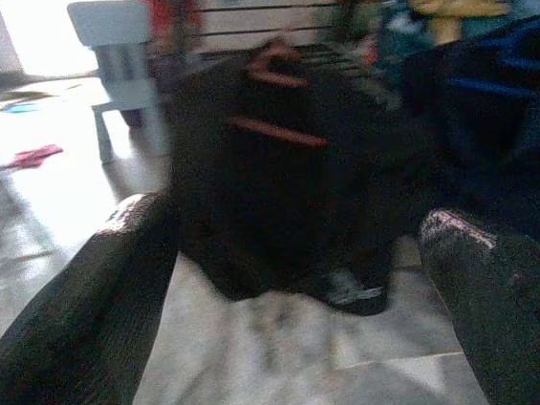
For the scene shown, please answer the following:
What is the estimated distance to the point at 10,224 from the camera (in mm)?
773

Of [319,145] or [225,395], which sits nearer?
[319,145]

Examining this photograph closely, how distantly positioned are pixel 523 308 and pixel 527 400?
1.5 centimetres

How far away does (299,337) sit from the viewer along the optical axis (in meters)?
0.966

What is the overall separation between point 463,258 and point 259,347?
931 mm

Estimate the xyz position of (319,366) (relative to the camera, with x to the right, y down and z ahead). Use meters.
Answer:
(0.116, 0.381, 0.906)

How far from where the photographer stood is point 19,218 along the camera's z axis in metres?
0.829

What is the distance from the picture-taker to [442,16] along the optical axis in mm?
948

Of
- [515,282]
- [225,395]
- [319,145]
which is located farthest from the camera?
[225,395]

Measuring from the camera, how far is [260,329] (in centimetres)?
98.7

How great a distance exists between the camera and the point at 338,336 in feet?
3.177

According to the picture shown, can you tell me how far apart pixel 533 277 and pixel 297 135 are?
1.379ft

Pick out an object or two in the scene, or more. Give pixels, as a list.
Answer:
- black garment [286,176]

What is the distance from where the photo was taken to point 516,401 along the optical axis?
6.6 cm

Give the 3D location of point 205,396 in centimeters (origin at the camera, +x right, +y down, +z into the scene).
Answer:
(-13.9, 42.4, 85.5)

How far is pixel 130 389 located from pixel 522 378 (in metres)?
0.069

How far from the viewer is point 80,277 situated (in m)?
0.064

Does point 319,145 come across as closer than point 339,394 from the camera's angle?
Yes
